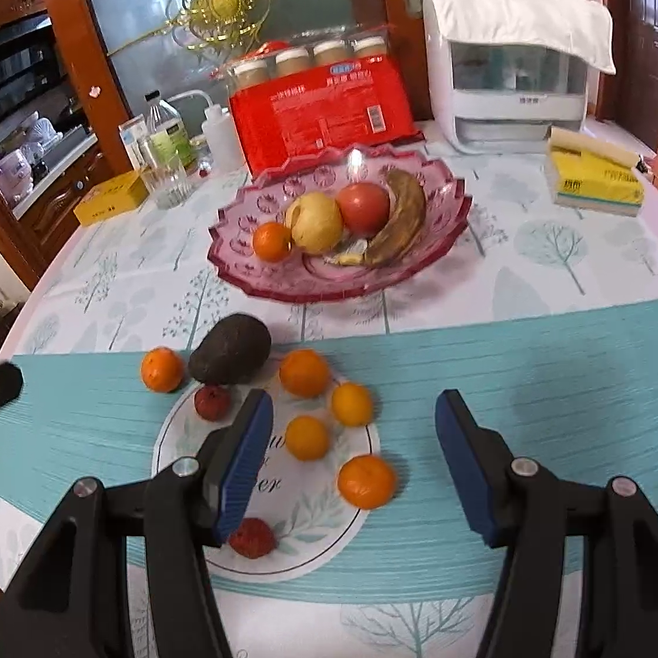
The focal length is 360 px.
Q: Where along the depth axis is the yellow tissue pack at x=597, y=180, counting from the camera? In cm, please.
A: 36.5 cm
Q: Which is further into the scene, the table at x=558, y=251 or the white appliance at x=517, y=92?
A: The white appliance
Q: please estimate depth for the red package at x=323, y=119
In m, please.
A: 0.504 m
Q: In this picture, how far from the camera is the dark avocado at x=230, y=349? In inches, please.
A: 11.0 in
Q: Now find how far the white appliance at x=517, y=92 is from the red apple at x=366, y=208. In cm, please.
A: 31.4 cm
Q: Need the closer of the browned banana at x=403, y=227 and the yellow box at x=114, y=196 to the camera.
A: The browned banana
